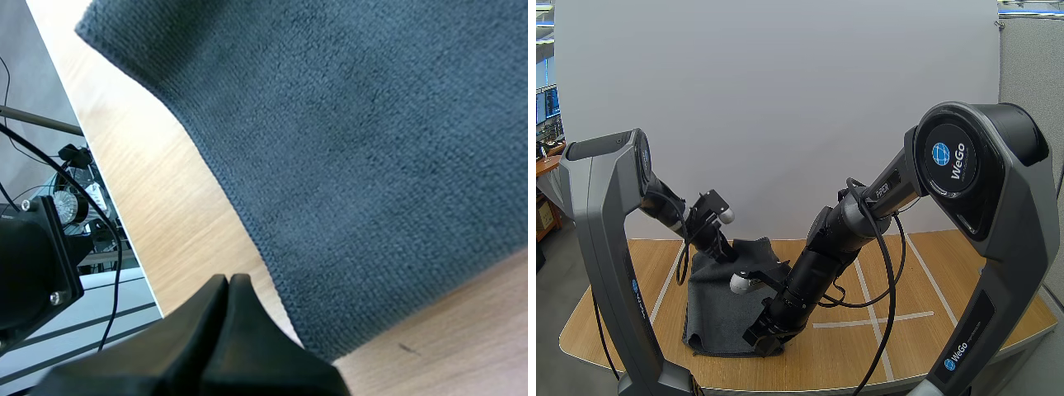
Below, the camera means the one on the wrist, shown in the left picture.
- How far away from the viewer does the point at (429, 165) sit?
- 10.1cm
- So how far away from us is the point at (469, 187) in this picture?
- 9.5cm
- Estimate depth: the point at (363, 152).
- 11.2cm
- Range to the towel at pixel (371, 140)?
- 11.1cm
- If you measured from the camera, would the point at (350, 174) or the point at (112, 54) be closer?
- the point at (350, 174)
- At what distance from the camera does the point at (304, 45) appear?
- 12.5cm
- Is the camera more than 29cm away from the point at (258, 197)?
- nope
